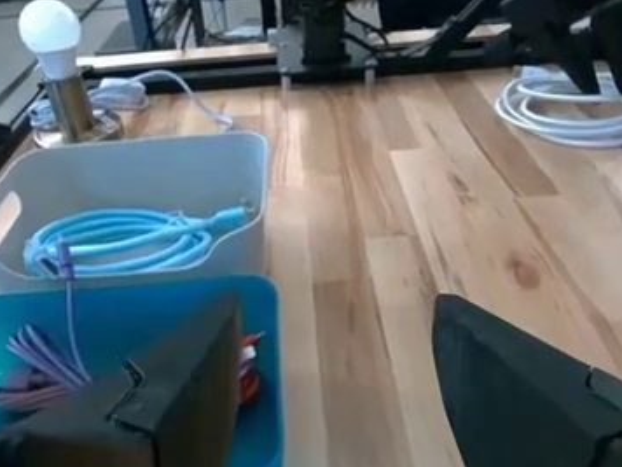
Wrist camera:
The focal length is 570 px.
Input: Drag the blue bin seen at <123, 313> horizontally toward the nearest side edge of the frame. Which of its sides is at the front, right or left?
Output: left
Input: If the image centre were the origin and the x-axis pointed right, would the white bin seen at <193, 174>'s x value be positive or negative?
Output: negative
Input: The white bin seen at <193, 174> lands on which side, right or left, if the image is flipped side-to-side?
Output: right
